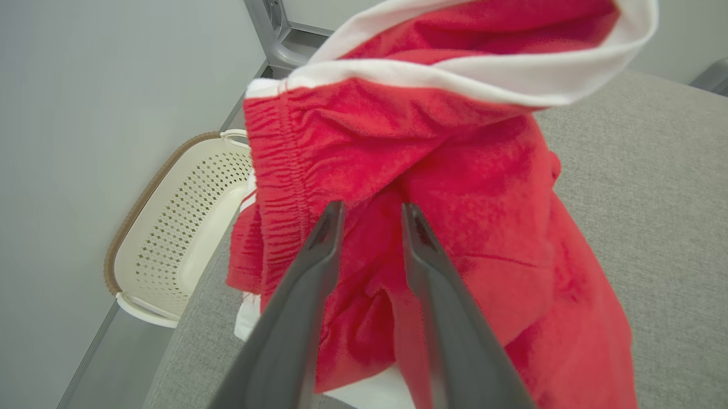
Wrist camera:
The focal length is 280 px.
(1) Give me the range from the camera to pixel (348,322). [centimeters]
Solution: 12.8 cm
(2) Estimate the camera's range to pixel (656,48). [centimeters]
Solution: 48.6 cm
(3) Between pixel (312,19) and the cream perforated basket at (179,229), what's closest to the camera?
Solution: the cream perforated basket at (179,229)
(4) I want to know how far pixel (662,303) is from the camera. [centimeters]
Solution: 17.6 cm
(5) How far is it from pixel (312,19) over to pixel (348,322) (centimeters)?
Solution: 77.8 cm
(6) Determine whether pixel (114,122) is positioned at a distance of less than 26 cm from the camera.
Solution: no
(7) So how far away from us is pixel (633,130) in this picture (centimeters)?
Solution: 23.3 cm
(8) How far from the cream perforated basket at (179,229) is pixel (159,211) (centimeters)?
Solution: 4.8 cm
